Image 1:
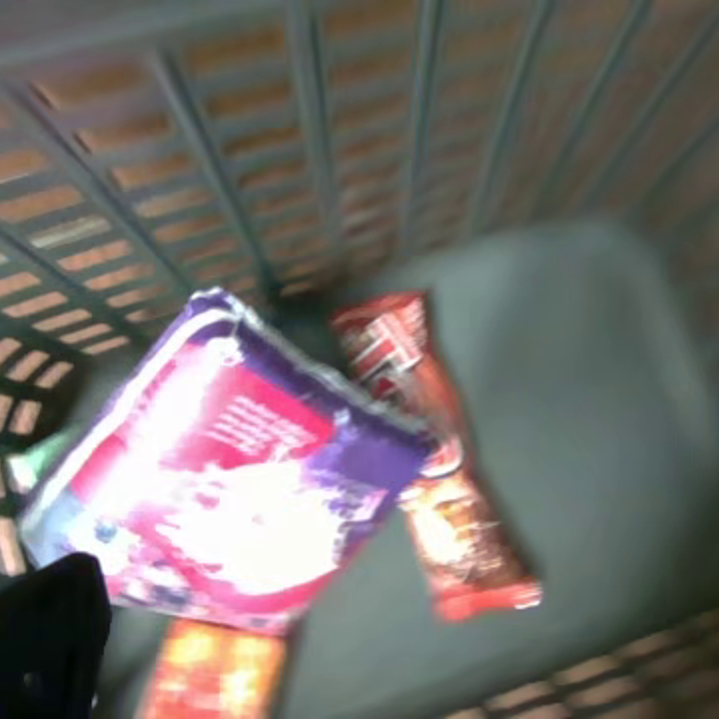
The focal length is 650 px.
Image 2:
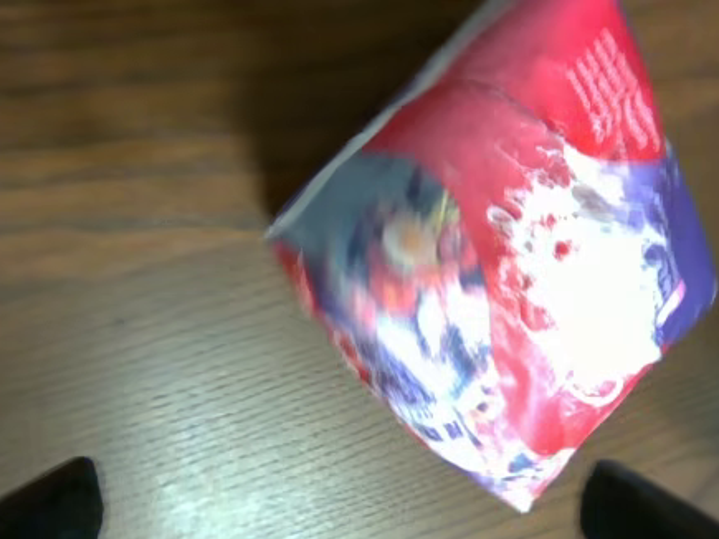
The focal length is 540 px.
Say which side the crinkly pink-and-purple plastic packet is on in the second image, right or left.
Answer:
right
